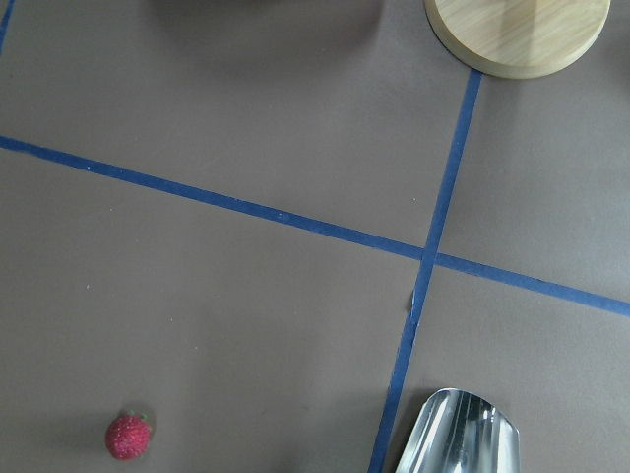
Estimate the true distance between the spot at pixel (504,264) and the spot at pixel (320,355). Approximately 6.3 inches
Estimate the true distance between the spot at pixel (327,433) and the spot at pixel (600,136). Approximately 12.6 inches
Estimate the true distance between the spot at pixel (557,303) and the spot at pixel (2,31). Approximately 20.3 inches
Quick one: depth of the spot at pixel (504,264)? Approximately 14.1 inches
Is the spot at pixel (600,136) more distant from the camera than 10 inches? (Y/N) Y
please estimate depth for the spot at pixel (123,79) Approximately 15.1 inches
Check whether the distance from the camera to the spot at pixel (327,433) exceeds 7.3 inches. (Y/N) Y
